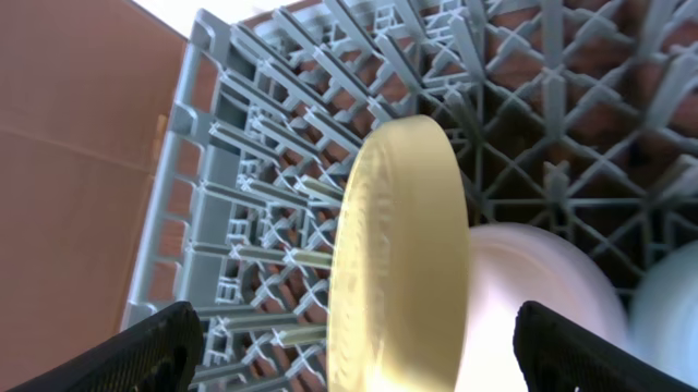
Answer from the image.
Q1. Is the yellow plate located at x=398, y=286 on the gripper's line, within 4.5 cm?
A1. yes

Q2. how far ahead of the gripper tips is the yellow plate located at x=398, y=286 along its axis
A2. 0.027 m

